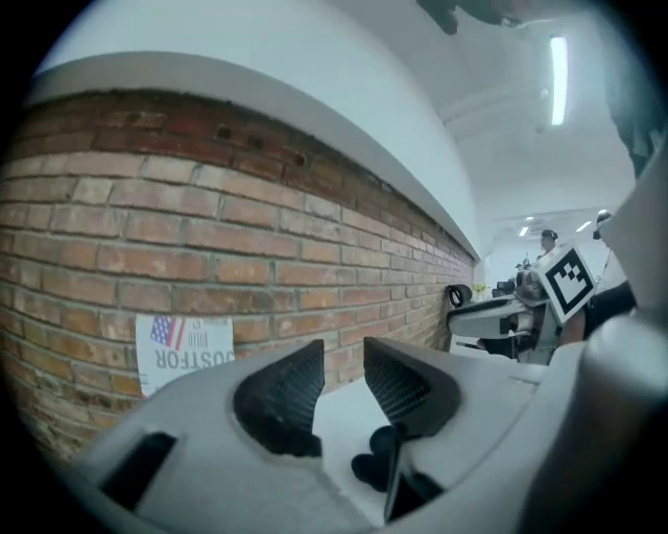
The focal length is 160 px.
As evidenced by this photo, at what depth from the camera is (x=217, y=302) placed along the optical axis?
0.249 m

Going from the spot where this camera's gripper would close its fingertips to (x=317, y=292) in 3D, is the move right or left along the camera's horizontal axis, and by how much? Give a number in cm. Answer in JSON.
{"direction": "left", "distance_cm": 5.9}

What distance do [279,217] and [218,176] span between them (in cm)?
15.6

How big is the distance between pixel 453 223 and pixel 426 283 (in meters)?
0.419

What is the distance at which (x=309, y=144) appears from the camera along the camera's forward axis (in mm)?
377

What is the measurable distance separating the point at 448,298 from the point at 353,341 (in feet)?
3.355

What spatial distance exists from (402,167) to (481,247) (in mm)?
2646

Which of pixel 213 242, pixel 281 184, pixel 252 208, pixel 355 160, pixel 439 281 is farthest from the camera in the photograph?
pixel 439 281

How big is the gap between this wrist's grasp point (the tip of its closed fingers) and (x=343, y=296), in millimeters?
328

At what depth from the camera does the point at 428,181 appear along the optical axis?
1.786 feet

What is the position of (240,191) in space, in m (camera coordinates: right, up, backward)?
(-0.202, 0.152, -0.279)

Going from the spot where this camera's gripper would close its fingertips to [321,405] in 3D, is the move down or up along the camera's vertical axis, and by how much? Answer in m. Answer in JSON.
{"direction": "down", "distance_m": 0.311}

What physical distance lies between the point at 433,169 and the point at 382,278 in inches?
23.37

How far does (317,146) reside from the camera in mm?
394

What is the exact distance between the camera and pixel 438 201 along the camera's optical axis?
0.613 m

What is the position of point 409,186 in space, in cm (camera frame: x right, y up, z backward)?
(26.8, 29.6, -52.9)

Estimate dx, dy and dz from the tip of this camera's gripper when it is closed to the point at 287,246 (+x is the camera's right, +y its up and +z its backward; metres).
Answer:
(-0.122, 0.094, -0.232)

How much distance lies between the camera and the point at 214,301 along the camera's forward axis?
0.246 m

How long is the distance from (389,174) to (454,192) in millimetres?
779

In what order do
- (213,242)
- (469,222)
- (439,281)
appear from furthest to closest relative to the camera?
(469,222) > (439,281) > (213,242)

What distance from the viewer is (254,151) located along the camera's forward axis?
29.0cm

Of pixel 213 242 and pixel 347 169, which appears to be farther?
pixel 347 169

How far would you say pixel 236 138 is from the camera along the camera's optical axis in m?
0.261

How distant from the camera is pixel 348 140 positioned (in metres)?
0.347

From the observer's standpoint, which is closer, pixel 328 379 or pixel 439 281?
pixel 328 379

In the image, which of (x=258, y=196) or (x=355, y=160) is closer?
(x=258, y=196)

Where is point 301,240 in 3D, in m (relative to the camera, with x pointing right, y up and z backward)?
(-0.088, 0.057, -0.364)
